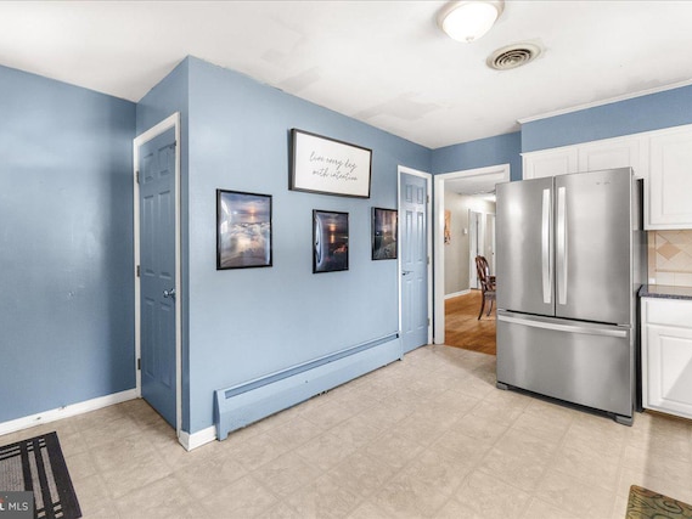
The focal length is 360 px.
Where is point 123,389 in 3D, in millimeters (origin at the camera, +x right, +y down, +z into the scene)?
(-1832, 1068, 2916)

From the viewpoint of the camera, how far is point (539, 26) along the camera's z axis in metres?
2.03

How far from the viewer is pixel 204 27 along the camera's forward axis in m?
1.98

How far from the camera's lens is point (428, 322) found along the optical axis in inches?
180

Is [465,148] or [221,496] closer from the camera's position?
[221,496]

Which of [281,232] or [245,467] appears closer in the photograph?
[245,467]

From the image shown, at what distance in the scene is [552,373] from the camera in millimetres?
2886

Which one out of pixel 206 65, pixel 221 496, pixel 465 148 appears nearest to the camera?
pixel 221 496

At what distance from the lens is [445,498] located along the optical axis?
183 centimetres

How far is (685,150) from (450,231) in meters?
5.23

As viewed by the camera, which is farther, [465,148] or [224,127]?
[465,148]

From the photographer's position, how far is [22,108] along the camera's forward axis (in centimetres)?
242

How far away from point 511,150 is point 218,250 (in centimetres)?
324

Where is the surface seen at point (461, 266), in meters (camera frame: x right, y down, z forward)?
(2.73, 0.17, 8.60)

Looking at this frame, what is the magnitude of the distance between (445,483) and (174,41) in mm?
2939

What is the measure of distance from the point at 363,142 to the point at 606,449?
3.03 m

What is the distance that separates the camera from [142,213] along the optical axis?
2.88m

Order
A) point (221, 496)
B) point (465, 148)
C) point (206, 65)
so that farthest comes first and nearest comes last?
1. point (465, 148)
2. point (206, 65)
3. point (221, 496)

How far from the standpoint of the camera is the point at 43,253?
2515mm

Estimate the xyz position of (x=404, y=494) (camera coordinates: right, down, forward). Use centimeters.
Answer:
(30, 121, 186)

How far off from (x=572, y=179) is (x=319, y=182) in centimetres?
195

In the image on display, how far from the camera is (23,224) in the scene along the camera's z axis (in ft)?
8.00

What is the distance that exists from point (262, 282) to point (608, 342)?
2551mm
